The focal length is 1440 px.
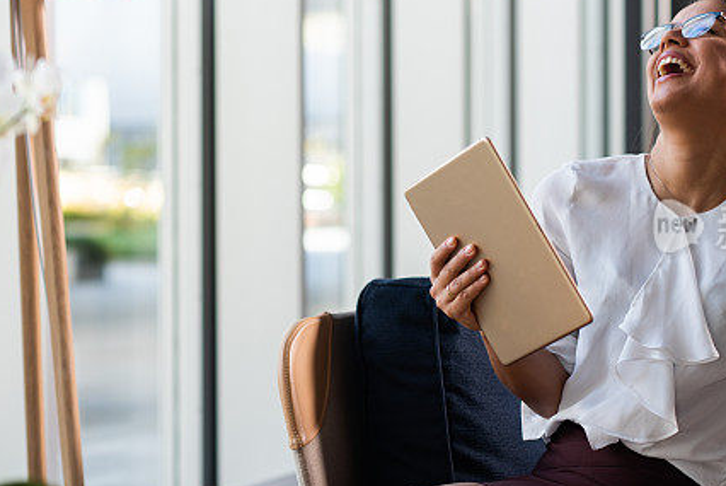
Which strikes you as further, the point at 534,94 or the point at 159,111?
the point at 534,94

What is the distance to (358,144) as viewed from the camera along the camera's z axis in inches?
146

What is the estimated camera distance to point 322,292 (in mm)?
3565

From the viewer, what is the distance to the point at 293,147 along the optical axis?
3158mm

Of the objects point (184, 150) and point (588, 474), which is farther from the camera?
point (184, 150)

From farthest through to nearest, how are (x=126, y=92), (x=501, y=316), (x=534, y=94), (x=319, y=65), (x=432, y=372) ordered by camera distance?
1. (x=534, y=94)
2. (x=319, y=65)
3. (x=126, y=92)
4. (x=432, y=372)
5. (x=501, y=316)

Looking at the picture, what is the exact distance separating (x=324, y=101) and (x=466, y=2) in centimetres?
80

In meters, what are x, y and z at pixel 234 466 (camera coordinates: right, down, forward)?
(-0.28, 0.48, 3.12)

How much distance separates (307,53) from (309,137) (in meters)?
0.20

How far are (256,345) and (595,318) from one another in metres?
1.30

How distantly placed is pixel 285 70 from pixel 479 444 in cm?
120

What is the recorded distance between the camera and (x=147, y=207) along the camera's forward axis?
117 inches

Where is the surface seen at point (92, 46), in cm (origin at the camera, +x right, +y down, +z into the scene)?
(-54, -39, 285)

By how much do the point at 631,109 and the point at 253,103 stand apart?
79.8 inches

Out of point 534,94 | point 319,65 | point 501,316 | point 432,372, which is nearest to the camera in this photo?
point 501,316

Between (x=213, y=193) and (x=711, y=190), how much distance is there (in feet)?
4.17

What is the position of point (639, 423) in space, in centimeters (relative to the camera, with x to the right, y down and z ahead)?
(36, 24, 189)

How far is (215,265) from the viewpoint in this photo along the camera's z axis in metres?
3.03

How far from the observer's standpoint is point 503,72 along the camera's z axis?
4.48 metres

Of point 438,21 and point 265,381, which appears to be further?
point 438,21

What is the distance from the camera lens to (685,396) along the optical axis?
192cm

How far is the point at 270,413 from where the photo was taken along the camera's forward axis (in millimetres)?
3148

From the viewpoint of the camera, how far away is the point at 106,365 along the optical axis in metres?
3.36
